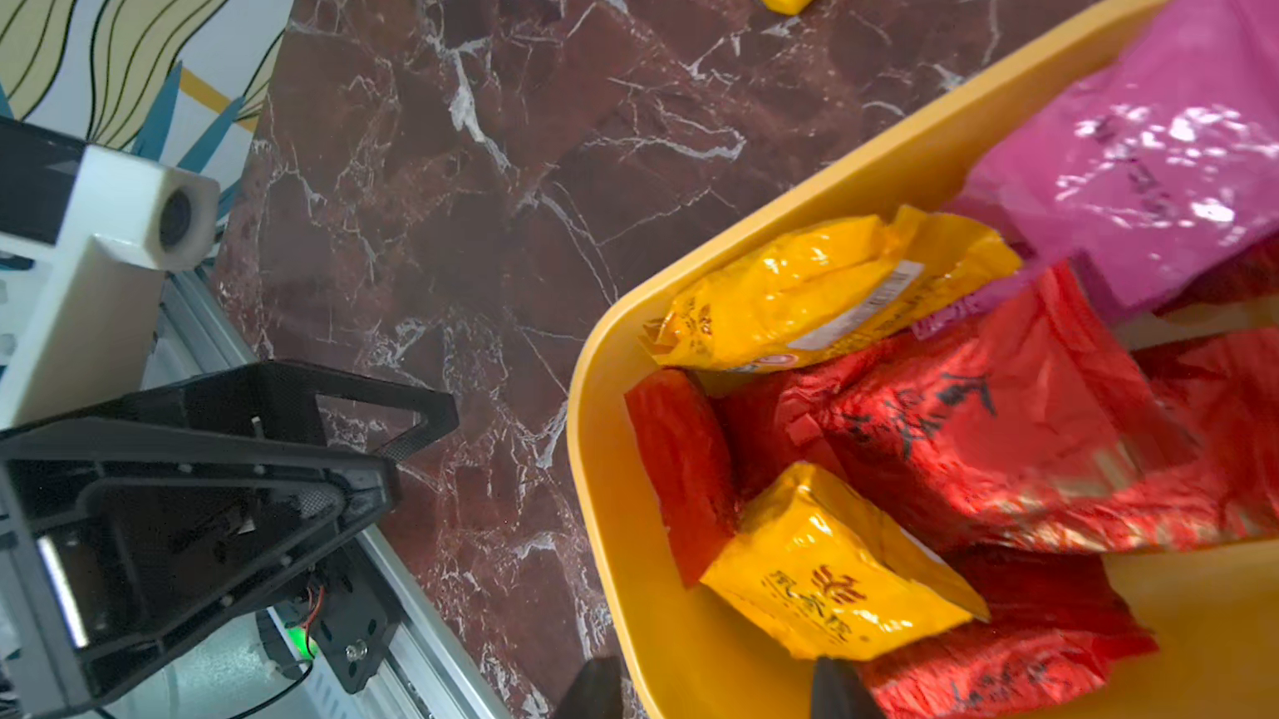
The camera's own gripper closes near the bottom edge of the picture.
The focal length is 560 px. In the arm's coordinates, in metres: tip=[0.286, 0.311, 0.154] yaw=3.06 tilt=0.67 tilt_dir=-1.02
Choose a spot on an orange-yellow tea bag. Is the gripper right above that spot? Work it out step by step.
Orange-yellow tea bag: at (823, 569)
Where the gripper would land: (821, 573)
Gap right in the image ≈ 0.000 m
Gap up in the image ≈ 0.001 m
Image right, in the arm's axes = (cos(yaw), sin(yaw)) = (cos(3.06), sin(3.06)) = (-0.997, 0.082)
Image up, in the arm's axes = (-sin(yaw), cos(yaw)) = (-0.082, -0.997)
Move = gap right × image right + gap up × image up = 0.000 × (-0.997, 0.082) + 0.001 × (-0.082, -0.997) = (0.000, -0.001) m
Target = tip + move = (0.286, 0.311) + (0.000, -0.001) = (0.286, 0.310) m
Distance to move = √(0.000² + (-0.001)²) = 0.001 m
Lined up (within 0.02 m)? 0.001 < 0.02, so yes
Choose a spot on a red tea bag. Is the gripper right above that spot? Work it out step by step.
Red tea bag: at (685, 455)
Where the gripper would land: (821, 573)
Gap right in the image ≈ -0.038 m
Gap up in the image ≈ 0.030 m
Image right, in the arm's axes = (cos(yaw), sin(yaw)) = (cos(3.06), sin(3.06)) = (-0.997, 0.082)
Image up, in the arm's axes = (-sin(yaw), cos(yaw)) = (-0.082, -0.997)
Move = gap right × image right + gap up × image up = -0.038 × (-0.997, 0.082) + 0.030 × (-0.082, -0.997) = (0.035, -0.033) m
Target = tip + move = (0.286, 0.311) + (0.035, -0.033) = (0.321, 0.278) m
Distance to move = √(0.035² + (-0.033)²) = 0.048 m
Lined up (within 0.02 m)? 0.048 ≥ 0.02, so no
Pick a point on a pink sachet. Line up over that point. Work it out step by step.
Pink sachet: at (1244, 115)
Where the gripper would land: (821, 573)
Gap right in the image ≈ 0.092 m
Gap up in the image ≈ 0.100 m
Image right, in the arm's axes = (cos(yaw), sin(yaw)) = (cos(3.06), sin(3.06)) = (-0.997, 0.082)
Image up, in the arm's axes = (-sin(yaw), cos(yaw)) = (-0.082, -0.997)
Move = gap right × image right + gap up × image up = 0.092 × (-0.997, 0.082) + 0.100 × (-0.082, -0.997) = (-0.100, -0.092) m
Target = tip + move = (0.286, 0.311) + (-0.100, -0.092) = (0.186, 0.219) m
Distance to move = √((-0.100)² + (-0.092)²) = 0.136 m
Lined up before moving (within 0.02 m)? 0.136 ≥ 0.02, so no
